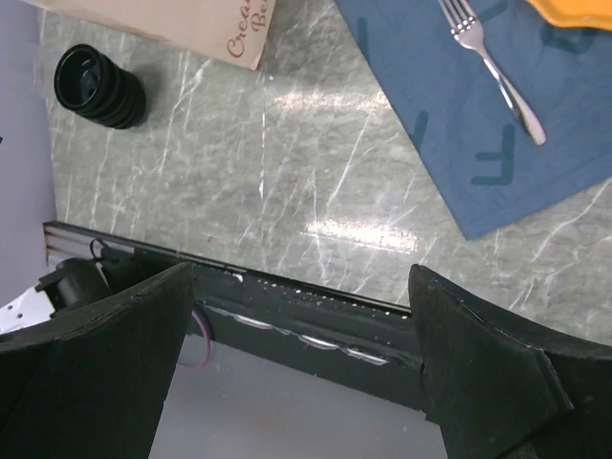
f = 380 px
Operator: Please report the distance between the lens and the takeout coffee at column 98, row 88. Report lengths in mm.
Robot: The takeout coffee at column 98, row 88 appears at a camera distance of 492 mm.
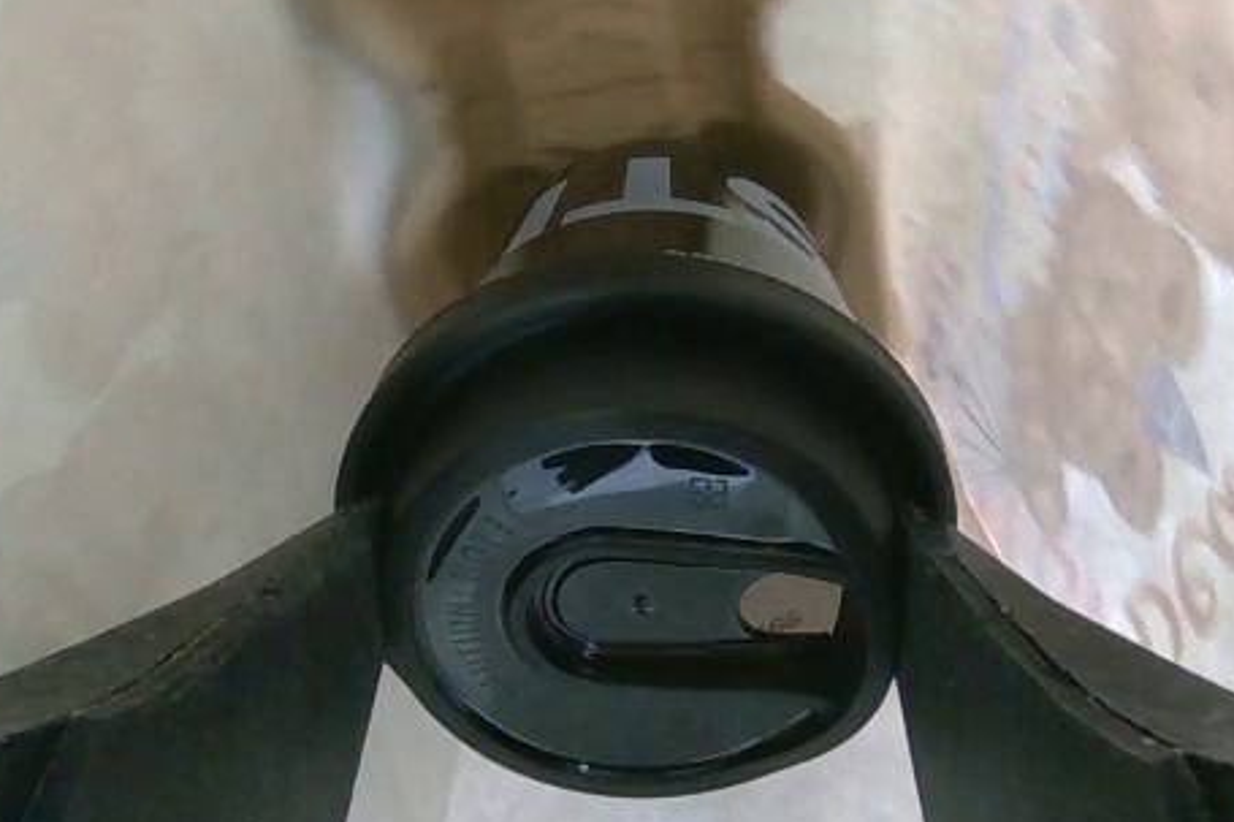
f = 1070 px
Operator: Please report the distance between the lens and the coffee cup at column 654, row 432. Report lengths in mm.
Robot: The coffee cup at column 654, row 432 appears at a camera distance of 125 mm.
